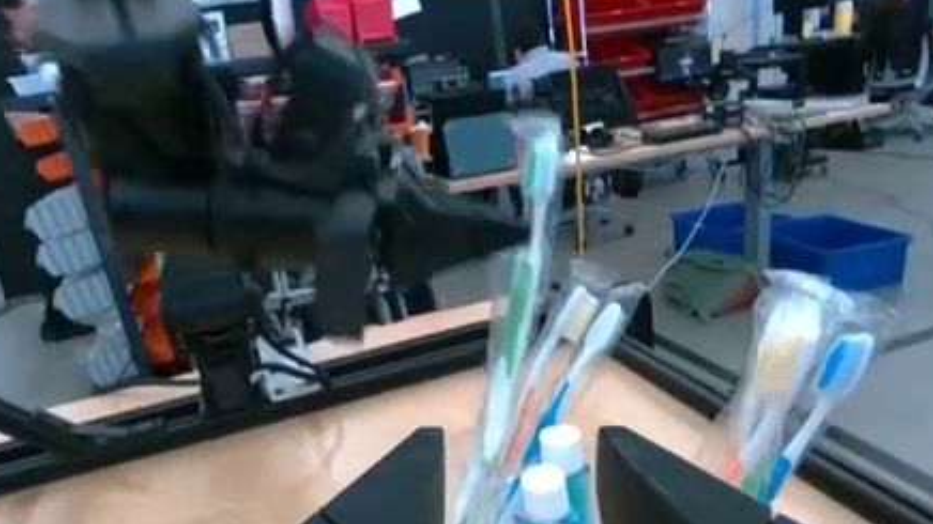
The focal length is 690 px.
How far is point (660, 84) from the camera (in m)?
3.709
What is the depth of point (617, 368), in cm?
67.8
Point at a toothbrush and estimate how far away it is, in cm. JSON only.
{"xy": [850, 351], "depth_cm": 29.1}
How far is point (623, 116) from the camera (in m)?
2.913
